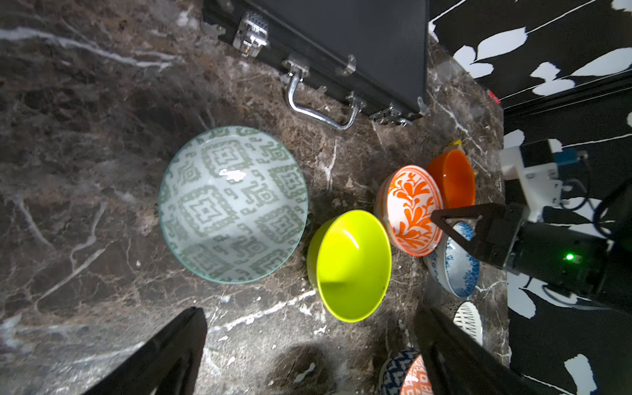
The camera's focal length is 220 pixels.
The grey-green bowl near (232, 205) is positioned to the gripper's left.
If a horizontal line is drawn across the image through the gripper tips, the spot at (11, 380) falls below it.
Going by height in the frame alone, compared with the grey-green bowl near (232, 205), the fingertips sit lower.
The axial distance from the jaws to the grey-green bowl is 12.5 centimetres.
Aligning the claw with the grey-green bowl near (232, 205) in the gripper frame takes 7.5 centimetres left and 2.0 centimetres down.
